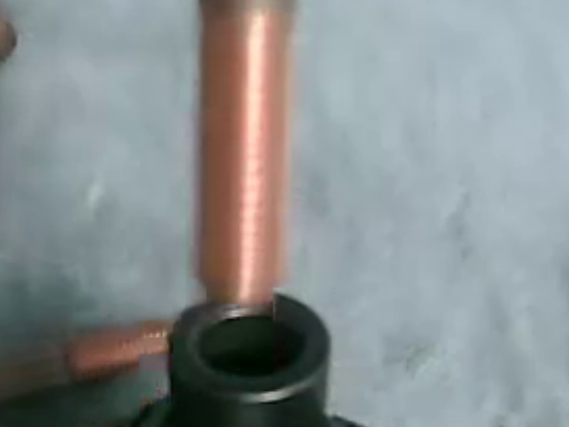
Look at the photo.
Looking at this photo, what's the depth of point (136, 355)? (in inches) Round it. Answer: ~8 in
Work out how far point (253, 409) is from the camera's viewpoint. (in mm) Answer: ~104 mm
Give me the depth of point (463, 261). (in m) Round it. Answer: ~0.25 m
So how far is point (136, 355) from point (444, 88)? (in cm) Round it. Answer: ~15 cm
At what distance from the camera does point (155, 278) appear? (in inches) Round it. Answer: ~8 in
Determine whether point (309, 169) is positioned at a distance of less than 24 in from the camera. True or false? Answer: true
